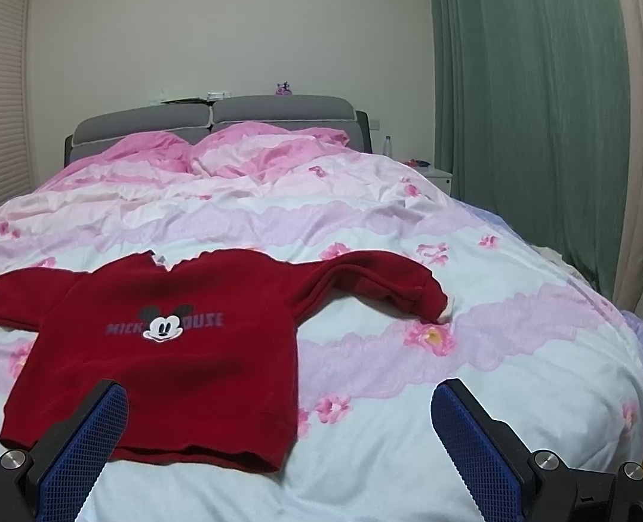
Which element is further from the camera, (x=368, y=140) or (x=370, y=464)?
(x=368, y=140)

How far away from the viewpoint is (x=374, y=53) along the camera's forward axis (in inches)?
89.08

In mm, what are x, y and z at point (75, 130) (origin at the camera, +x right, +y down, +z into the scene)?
(-1524, -849, 1838)

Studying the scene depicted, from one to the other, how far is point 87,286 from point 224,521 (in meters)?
0.428

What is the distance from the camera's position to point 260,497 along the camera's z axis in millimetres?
259

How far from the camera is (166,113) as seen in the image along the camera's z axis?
194.2 centimetres

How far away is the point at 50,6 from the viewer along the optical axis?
63.17 inches

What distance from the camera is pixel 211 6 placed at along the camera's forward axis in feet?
6.410

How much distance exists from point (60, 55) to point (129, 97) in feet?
2.231

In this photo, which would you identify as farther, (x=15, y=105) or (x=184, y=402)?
(x=15, y=105)

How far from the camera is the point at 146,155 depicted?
131.7 cm

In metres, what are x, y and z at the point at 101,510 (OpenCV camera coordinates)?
(-0.181, 0.215, 0.217)

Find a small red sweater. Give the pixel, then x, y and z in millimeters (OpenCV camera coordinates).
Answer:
[179,339], at (-182, 101, 442)

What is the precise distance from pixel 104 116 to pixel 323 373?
2.251m

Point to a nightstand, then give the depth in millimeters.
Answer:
(439, 175), 2410 millimeters

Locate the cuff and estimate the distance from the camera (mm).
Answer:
(424, 300), 515 mm

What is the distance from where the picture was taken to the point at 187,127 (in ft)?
6.426

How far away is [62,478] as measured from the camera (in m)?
0.062

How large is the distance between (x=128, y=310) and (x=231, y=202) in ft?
1.285

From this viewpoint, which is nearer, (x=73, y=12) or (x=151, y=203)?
(x=151, y=203)
